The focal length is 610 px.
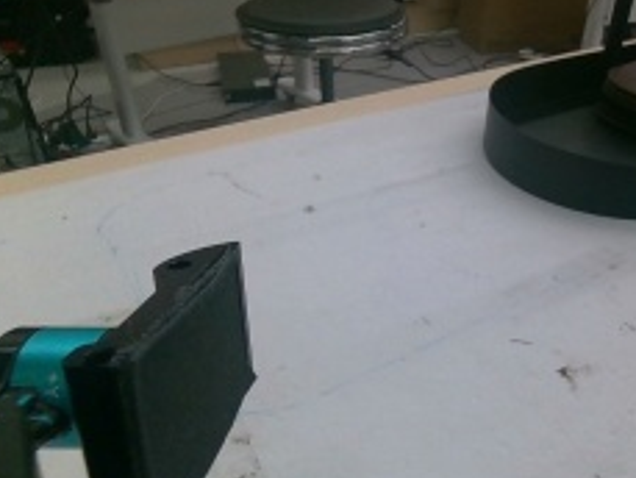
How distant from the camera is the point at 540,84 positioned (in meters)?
0.397

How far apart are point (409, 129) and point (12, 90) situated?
129.4 centimetres

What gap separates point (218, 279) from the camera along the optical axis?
0.096 meters

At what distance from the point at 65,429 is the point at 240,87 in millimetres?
2142

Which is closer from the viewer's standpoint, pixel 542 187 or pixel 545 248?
pixel 545 248

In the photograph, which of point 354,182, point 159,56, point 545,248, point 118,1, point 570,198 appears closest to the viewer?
point 545,248

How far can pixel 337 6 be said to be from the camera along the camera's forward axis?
3.770 ft

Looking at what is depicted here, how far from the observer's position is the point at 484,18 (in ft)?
8.157

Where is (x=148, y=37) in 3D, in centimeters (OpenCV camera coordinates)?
(-42.9, -52.3, 169.4)

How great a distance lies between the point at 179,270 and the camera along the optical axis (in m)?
0.097

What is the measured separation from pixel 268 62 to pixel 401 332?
2198 millimetres

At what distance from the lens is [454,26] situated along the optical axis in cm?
279.7

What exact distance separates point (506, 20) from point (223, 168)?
8.094ft

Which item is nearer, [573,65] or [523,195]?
[523,195]

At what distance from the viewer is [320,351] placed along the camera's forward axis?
22.9 centimetres

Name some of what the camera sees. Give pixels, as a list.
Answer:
- black oval tray [565, 148]

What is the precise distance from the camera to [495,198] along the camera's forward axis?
314mm

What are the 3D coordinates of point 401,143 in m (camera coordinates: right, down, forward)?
(0.053, -0.060, 0.377)
